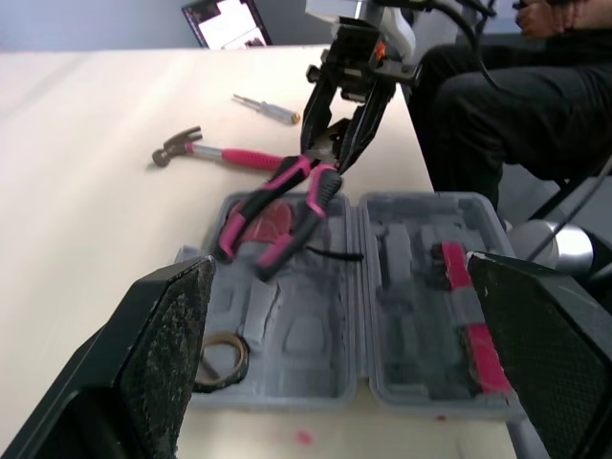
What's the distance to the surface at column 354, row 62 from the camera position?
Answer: about 25.9 centimetres
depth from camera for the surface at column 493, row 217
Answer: about 31.8 centimetres
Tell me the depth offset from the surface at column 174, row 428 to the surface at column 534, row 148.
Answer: about 78.0 centimetres
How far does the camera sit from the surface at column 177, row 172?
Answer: about 42.1 centimetres
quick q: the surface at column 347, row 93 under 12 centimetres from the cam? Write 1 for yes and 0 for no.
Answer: 0
